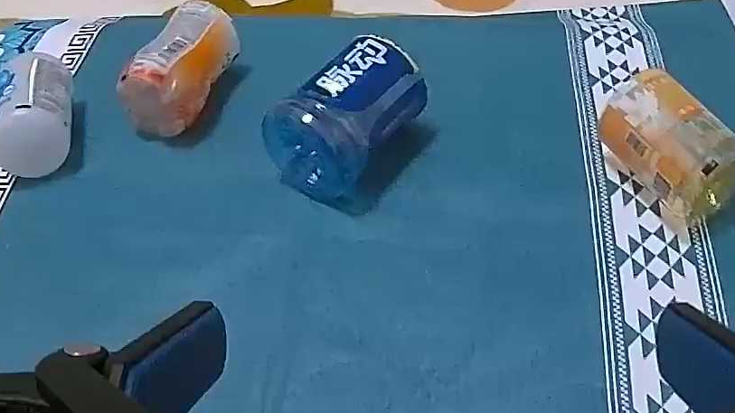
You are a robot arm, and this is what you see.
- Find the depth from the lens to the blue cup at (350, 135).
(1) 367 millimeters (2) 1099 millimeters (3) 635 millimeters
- (1) 367 millimeters
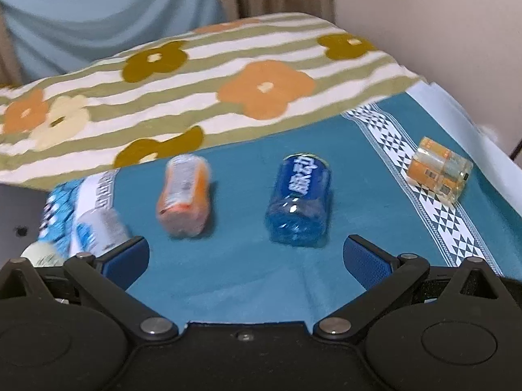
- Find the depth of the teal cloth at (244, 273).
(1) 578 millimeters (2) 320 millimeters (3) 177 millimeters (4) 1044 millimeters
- (2) 320 millimeters
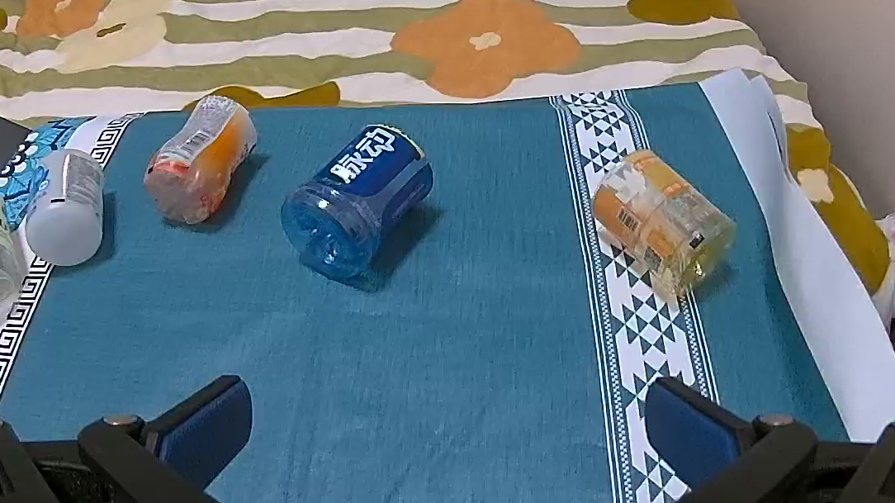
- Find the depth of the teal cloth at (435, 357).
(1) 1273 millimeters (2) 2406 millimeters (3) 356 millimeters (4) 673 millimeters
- (3) 356 millimeters
